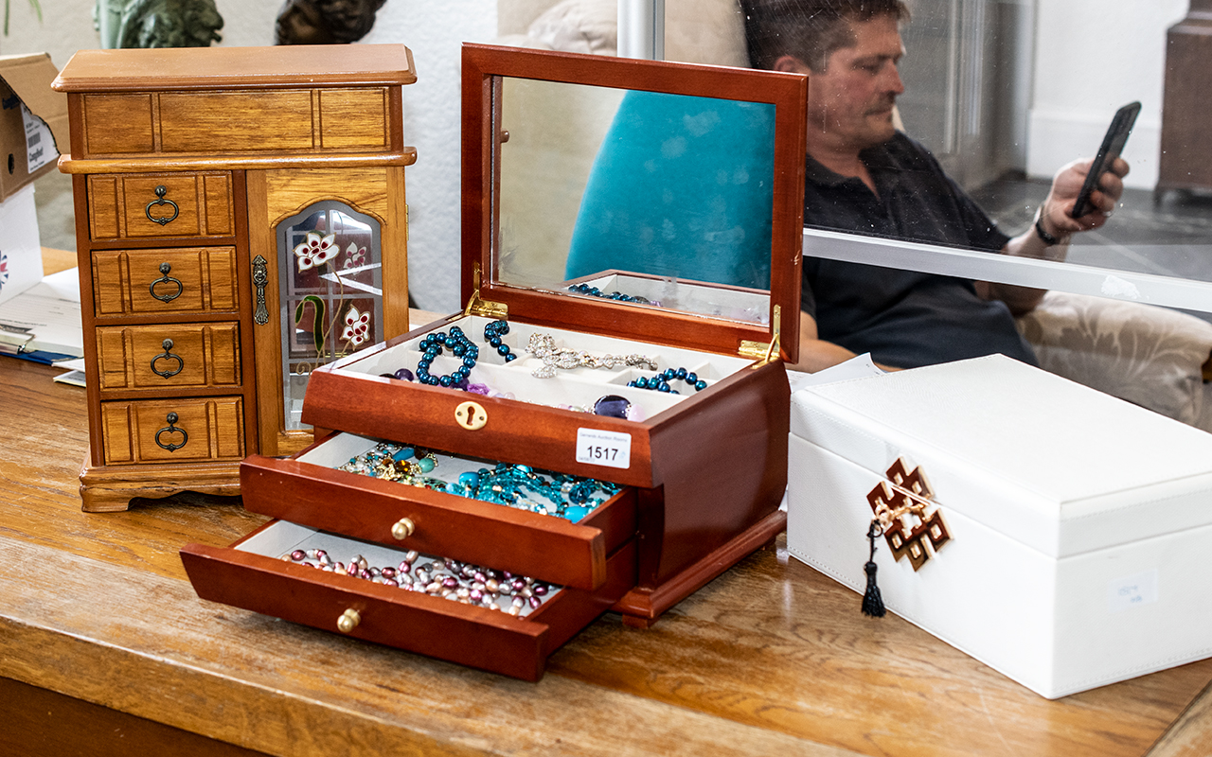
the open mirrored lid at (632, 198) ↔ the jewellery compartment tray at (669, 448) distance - 29 centimetres.
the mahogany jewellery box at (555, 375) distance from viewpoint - 134 centimetres.
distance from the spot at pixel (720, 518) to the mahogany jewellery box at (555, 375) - 17 centimetres.
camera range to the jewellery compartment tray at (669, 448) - 120 centimetres.
